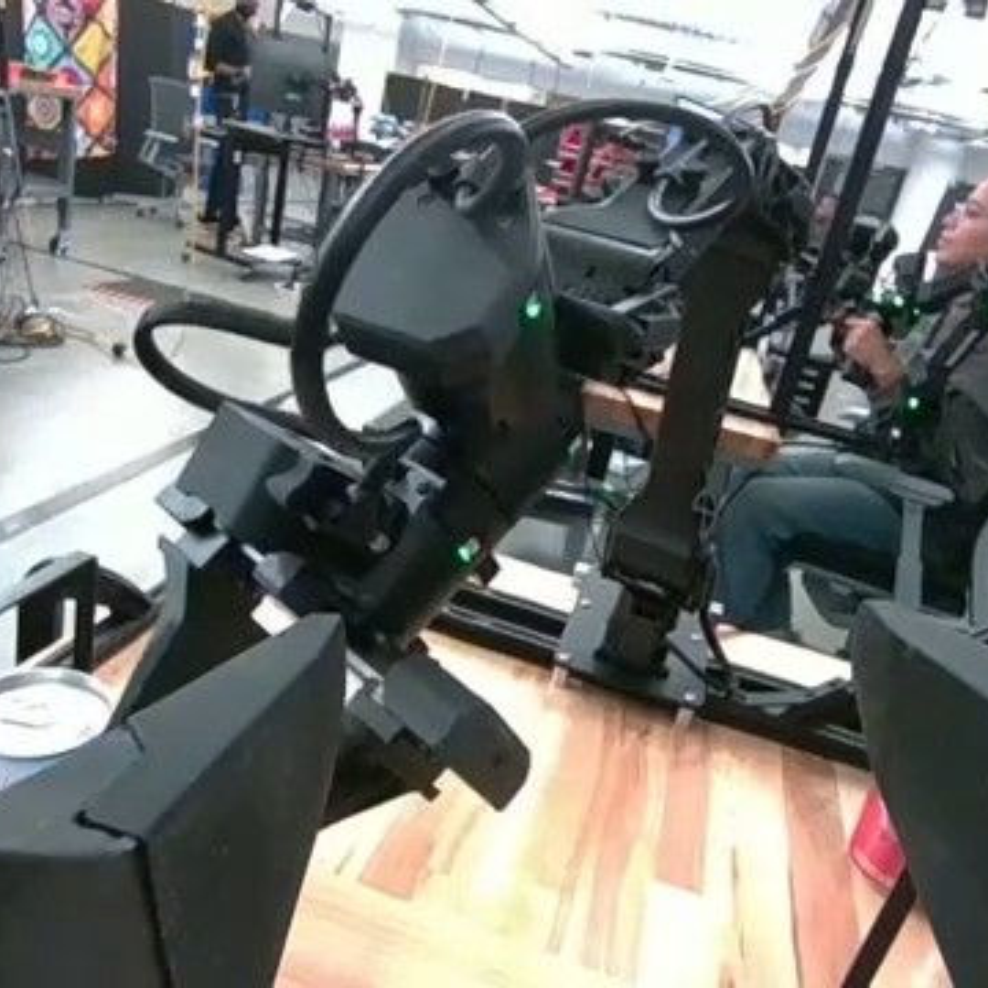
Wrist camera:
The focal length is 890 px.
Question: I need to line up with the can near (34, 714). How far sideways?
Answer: 0.189 meters left

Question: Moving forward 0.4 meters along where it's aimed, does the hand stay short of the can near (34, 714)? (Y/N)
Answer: N

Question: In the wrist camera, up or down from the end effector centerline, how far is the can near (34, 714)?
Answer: 0.137 meters down

